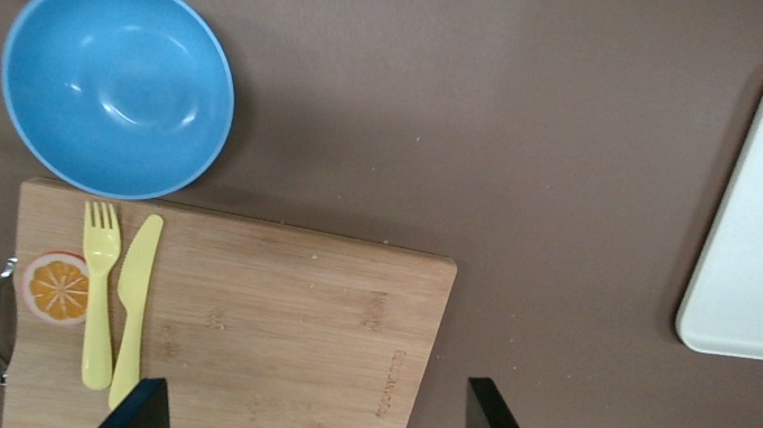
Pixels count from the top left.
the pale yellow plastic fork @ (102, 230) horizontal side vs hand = Left
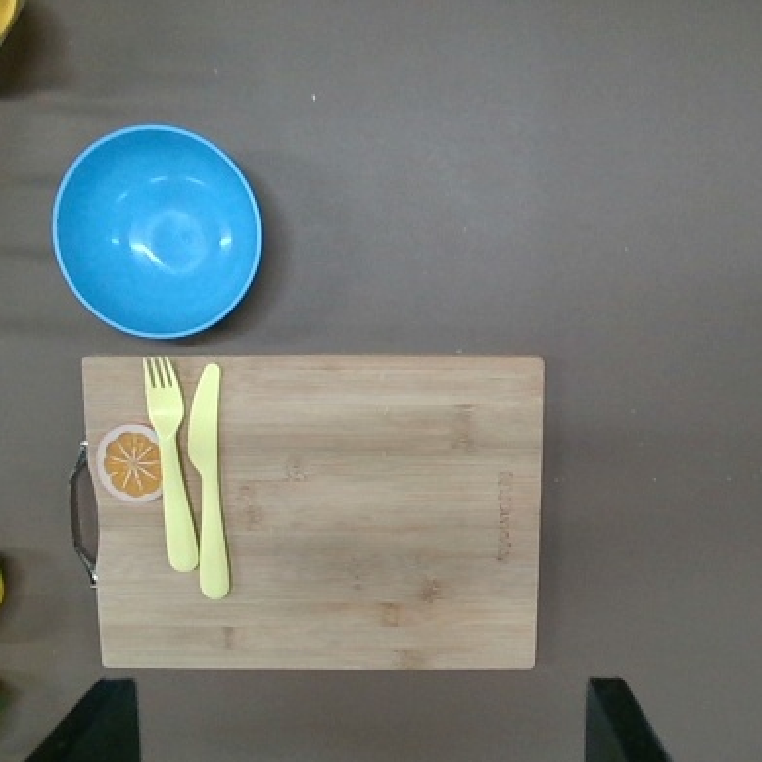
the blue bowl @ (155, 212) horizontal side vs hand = Left
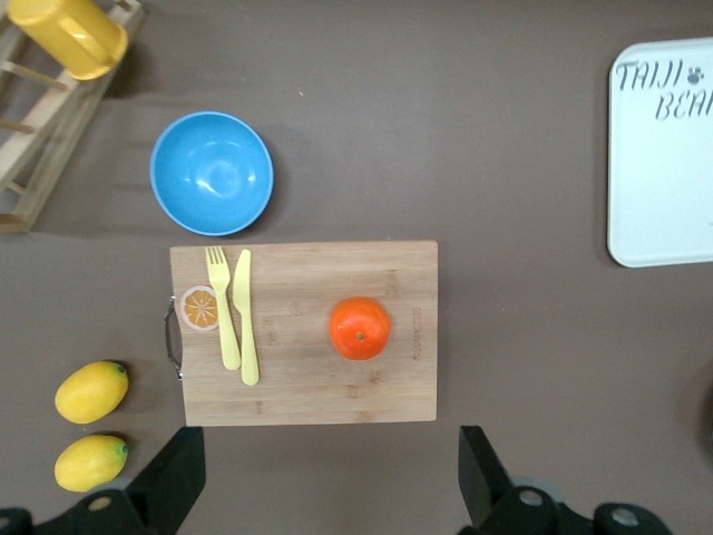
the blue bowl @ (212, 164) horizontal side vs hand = Left
